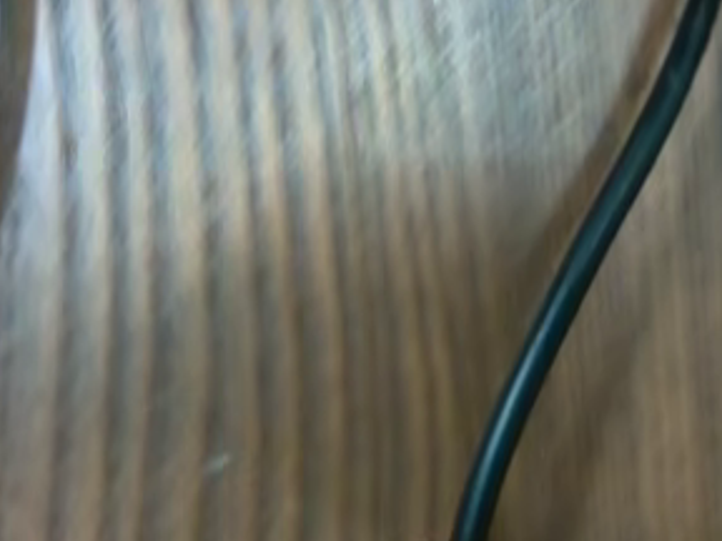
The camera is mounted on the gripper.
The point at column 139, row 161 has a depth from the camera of 10.2 cm.
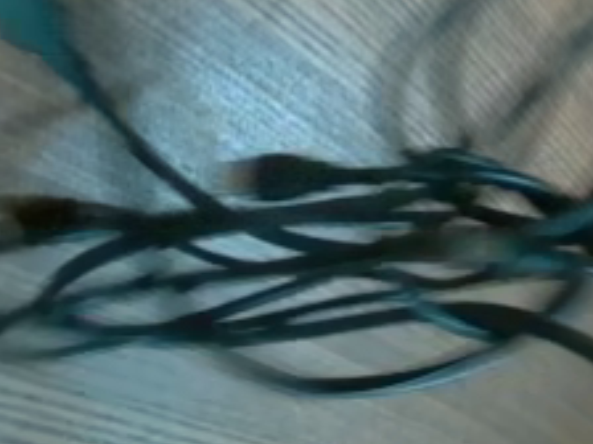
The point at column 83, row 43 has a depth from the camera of 20.8 cm.
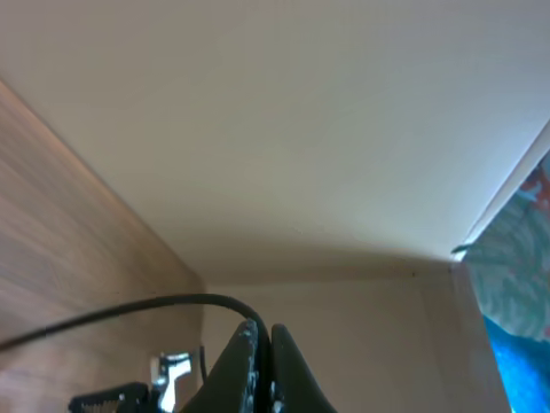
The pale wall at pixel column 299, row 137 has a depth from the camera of 57.7 cm.
